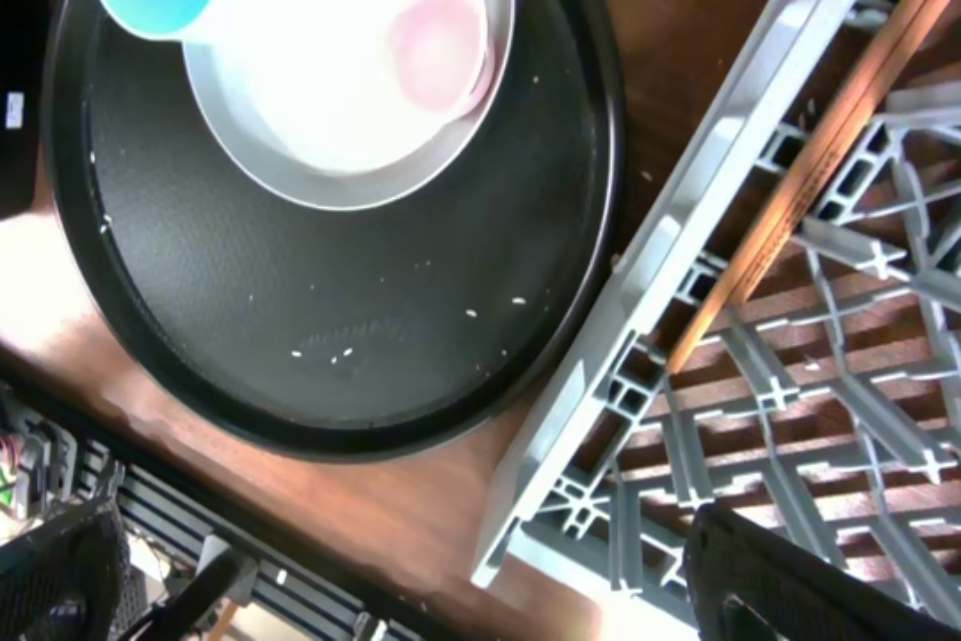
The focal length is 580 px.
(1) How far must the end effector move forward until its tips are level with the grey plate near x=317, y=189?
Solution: 26.2 cm
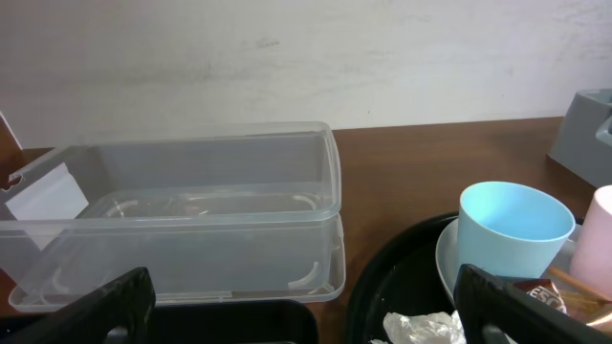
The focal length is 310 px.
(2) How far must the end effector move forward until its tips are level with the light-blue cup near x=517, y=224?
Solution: 14.3 cm
